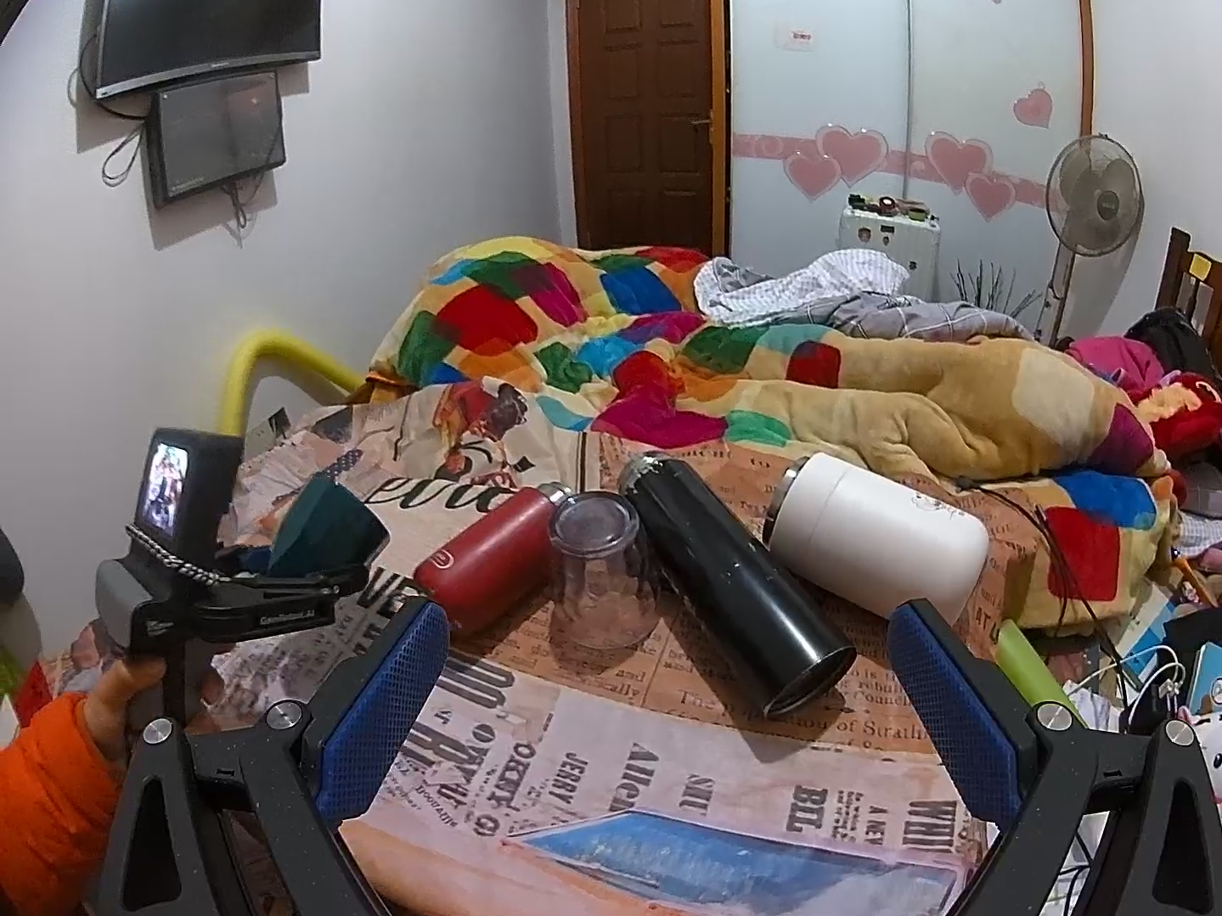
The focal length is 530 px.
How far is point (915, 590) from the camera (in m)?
0.274
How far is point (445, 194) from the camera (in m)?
1.767
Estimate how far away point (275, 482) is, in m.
0.555
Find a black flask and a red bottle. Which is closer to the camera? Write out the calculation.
Black flask: pixel (729, 585), depth ~ 28.5 cm
Red bottle: pixel (492, 559), depth ~ 31.6 cm
Comparison: 28.5 < 31.6
Answer: black flask
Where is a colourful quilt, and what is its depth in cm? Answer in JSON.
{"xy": [612, 345], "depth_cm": 88.8}
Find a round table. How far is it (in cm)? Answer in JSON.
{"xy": [594, 907], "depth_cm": 18.9}
